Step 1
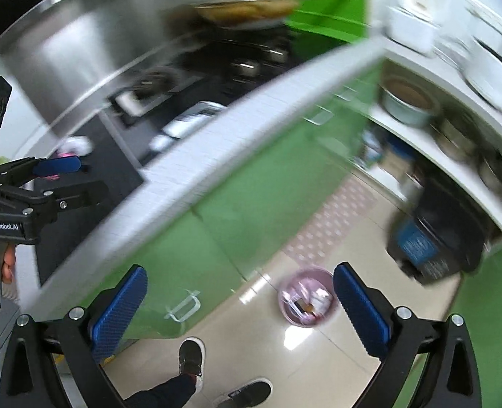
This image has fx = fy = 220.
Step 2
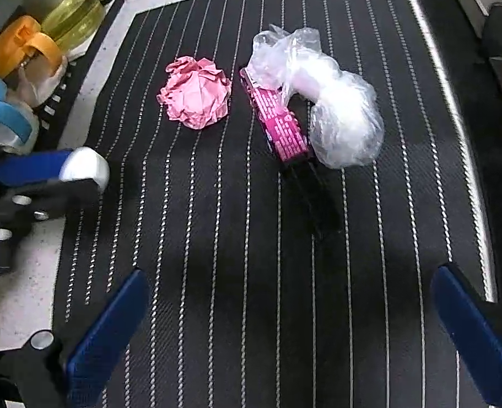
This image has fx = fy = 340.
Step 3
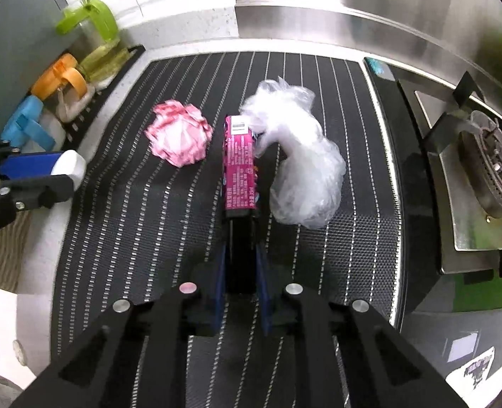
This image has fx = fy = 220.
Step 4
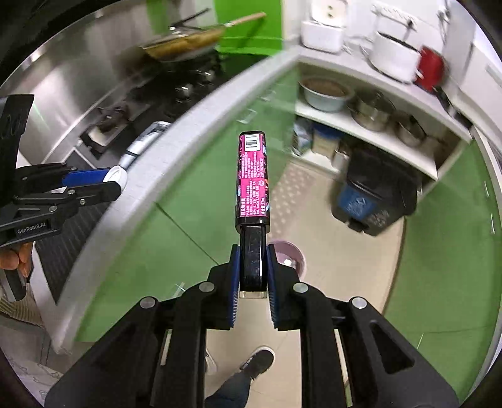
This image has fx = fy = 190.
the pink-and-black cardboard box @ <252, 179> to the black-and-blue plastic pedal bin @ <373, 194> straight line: 814 millimeters
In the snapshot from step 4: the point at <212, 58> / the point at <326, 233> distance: 1054 millimeters
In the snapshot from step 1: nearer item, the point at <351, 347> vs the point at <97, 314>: the point at <97, 314>
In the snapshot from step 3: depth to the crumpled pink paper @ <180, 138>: 147 millimeters
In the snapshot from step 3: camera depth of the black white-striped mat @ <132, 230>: 159 millimeters
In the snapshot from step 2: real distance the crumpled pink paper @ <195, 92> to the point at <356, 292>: 161 millimeters
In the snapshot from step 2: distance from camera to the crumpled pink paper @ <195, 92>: 218 millimeters
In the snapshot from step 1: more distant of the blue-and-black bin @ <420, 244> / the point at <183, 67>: the blue-and-black bin @ <420, 244>
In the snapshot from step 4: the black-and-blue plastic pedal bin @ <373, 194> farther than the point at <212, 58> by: 123 millimeters
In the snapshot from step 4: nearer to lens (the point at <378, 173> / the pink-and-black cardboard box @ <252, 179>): the pink-and-black cardboard box @ <252, 179>
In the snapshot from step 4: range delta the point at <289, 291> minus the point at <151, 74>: -547 millimeters
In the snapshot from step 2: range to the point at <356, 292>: 179 millimeters
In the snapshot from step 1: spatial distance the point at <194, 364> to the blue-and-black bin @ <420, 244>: 1068 millimeters
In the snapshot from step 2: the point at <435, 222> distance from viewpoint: 178 millimeters
